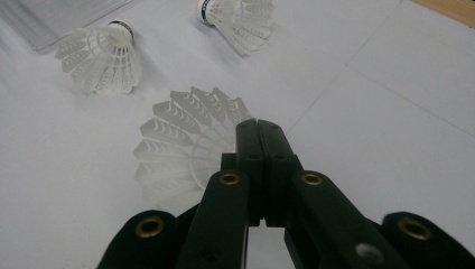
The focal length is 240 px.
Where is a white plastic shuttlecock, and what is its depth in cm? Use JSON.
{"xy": [96, 54], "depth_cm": 22.8}
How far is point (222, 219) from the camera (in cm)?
5.8
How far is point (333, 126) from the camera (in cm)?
21.3
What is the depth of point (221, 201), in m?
0.06
